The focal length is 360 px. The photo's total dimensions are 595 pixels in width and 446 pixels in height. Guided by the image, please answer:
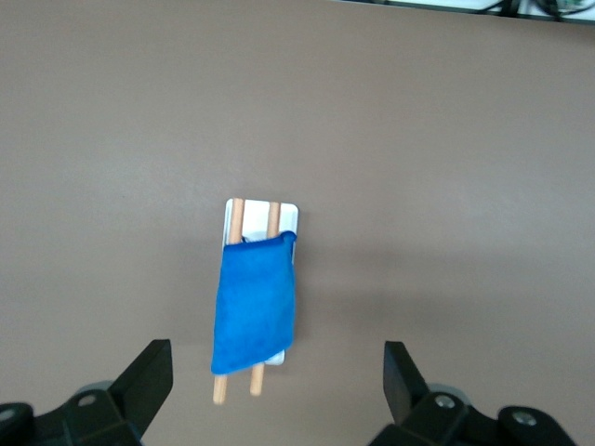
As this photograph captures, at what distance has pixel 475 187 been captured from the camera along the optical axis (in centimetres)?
55.2

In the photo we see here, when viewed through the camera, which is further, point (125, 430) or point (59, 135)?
point (59, 135)

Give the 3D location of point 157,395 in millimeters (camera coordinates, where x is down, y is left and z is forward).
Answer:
(65, 55, 138)

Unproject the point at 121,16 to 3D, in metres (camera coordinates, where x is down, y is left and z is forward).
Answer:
(-0.315, 0.268, 0.534)

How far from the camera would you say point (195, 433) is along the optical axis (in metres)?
0.54

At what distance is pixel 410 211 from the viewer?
54.9cm

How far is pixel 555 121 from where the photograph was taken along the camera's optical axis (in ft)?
1.82

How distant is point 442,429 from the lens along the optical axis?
9.4 centimetres

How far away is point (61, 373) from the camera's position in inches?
21.08

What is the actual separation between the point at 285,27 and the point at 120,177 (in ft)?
1.10

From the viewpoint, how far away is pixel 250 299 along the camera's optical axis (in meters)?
0.42

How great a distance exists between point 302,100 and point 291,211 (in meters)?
0.17

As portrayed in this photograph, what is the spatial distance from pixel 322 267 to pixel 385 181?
16.1 centimetres

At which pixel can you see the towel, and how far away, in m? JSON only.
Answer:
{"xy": [254, 301], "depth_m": 0.424}

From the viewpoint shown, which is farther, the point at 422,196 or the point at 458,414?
the point at 422,196

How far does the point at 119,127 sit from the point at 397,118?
0.42m

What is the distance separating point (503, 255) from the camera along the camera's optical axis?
55.4 centimetres
